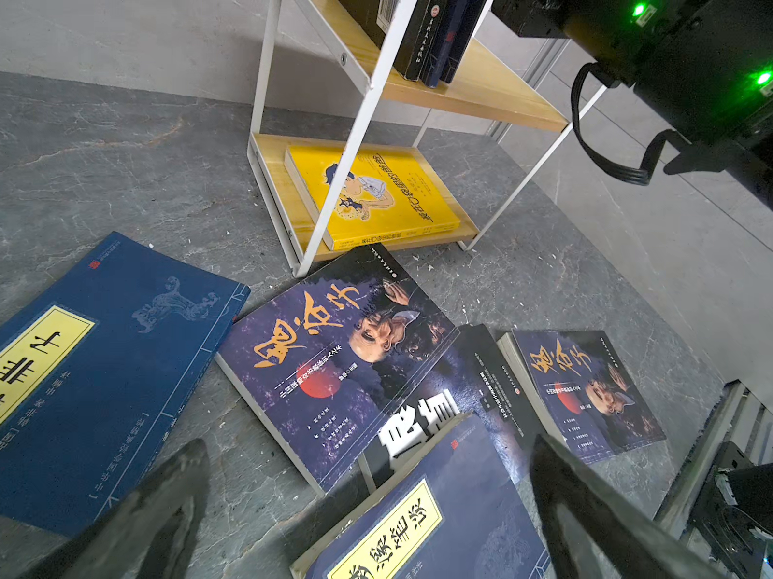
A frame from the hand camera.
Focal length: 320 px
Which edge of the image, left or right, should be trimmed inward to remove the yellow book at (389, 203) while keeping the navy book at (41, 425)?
Right
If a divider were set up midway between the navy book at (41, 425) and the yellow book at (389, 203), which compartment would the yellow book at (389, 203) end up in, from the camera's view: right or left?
Right
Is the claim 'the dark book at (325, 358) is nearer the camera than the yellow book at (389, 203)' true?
Yes
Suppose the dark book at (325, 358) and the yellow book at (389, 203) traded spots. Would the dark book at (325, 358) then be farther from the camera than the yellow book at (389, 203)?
Yes
